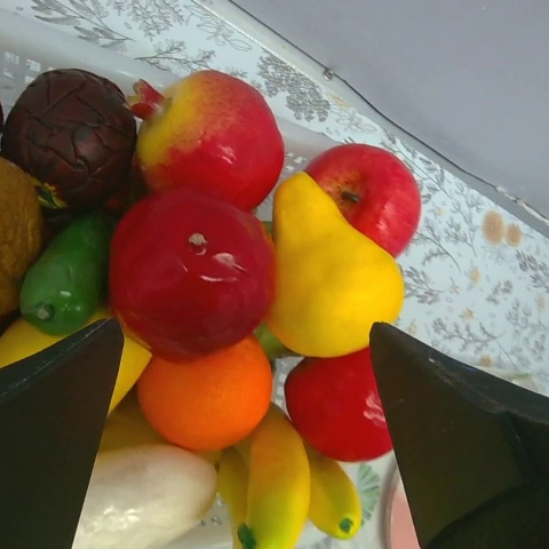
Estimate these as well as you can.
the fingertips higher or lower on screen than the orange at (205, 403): higher
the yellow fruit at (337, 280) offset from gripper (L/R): 4.0 centimeters right
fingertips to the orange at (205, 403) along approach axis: 1.2 centimeters
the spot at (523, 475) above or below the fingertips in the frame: below
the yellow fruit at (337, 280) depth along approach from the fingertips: 4.3 centimeters
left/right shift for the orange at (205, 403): 2.0 centimeters left
